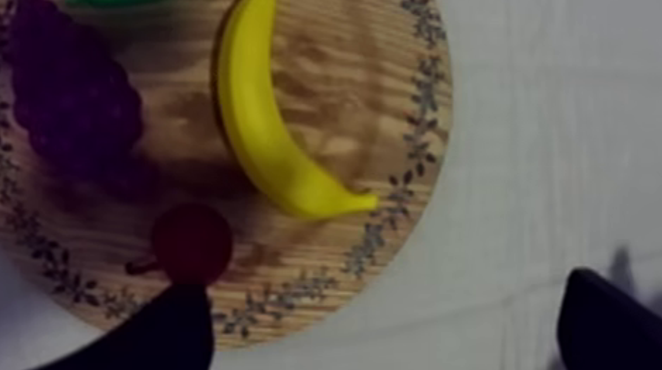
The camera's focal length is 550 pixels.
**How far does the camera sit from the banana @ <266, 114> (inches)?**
I'd estimate 12.9 in.

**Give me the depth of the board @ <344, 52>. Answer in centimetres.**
Looks like 37.6 cm.

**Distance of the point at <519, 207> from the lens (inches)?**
16.6 in.

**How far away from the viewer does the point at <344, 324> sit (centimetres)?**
Around 38.4 cm.

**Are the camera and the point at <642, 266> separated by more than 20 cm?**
yes

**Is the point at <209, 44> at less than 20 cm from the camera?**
no

